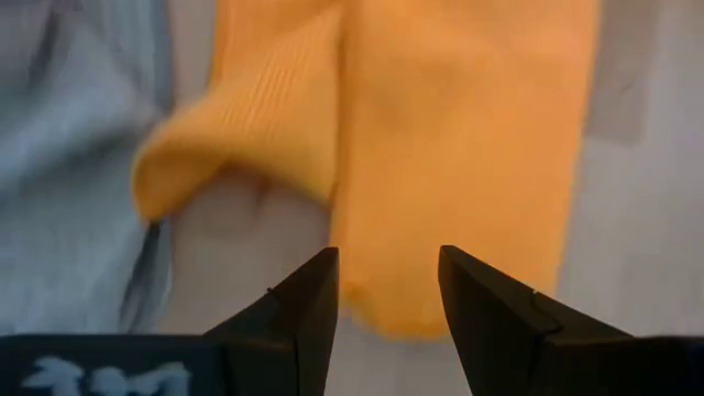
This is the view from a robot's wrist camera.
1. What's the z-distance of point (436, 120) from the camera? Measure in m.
That's 0.129 m.
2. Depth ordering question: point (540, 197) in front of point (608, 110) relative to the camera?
Yes
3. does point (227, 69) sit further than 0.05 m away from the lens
Yes
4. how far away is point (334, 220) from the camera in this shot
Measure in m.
It's about 0.125 m away.
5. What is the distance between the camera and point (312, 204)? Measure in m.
It's roughly 0.139 m from the lens.
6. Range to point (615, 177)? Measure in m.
Its depth is about 0.161 m.
